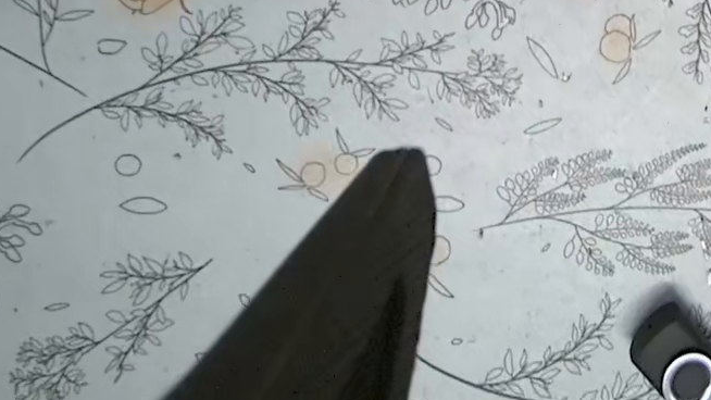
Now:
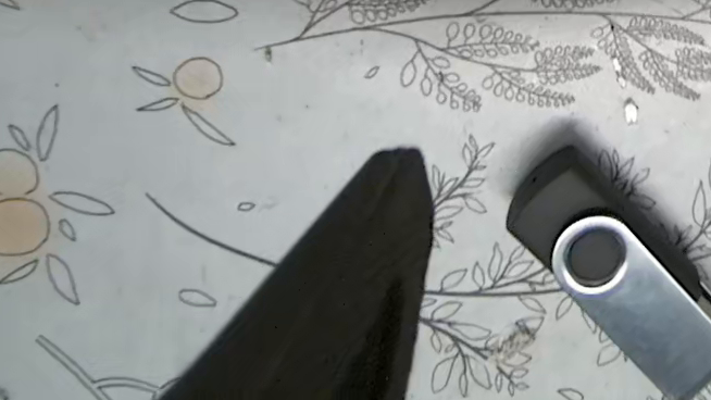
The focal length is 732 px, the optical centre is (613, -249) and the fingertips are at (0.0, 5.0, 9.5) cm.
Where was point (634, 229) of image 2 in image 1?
out of view
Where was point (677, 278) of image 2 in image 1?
out of view
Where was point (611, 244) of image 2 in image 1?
[701, 373]
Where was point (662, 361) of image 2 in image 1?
out of view
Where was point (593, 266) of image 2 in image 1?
[688, 389]
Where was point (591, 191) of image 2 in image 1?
[687, 335]
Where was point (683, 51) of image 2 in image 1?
out of view
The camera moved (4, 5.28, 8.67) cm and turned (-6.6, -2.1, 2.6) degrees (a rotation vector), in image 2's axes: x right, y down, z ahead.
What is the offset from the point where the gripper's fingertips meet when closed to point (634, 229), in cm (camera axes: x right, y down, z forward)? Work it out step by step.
Same point in image 1: out of view, so can't triangulate
Estimated depth ≈ 14.3 cm
Right of the camera ≈ 0.4 cm
Down from the camera ≈ 8.8 cm
From the fingertips = (right, down, depth) − fingertips = (0.4, 8.8, 14.3) − (0.0, 5.0, 9.5) = (0.4, 3.8, 4.8) cm
Would the fingertips close on that exact spot? no
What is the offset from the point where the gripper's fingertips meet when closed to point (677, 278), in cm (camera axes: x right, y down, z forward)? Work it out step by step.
Same point in image 1: out of view, so can't triangulate
Estimated depth ≈ 14.5 cm
Right of the camera ≈ 1.3 cm
Down from the camera ≈ 9.8 cm
From the fingertips = (right, down, depth) − fingertips = (1.3, 9.8, 14.5) − (0.0, 5.0, 9.5) = (1.3, 4.8, 5.0) cm
Would the fingertips close on that exact spot? no
